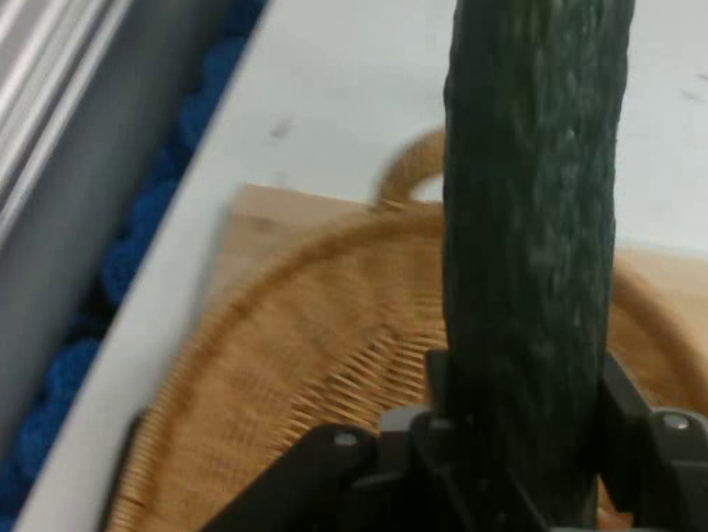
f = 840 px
Checking the basket at pixel (281,371) against the cucumber at pixel (537,202), the one with less depth is the cucumber.
From the lens, the point at (416,97) is about 21 inches away.
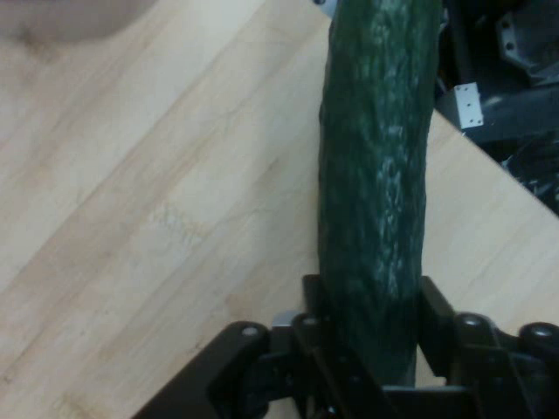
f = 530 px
From the lens, the board at pixel (156,218) is about 9 inches away.
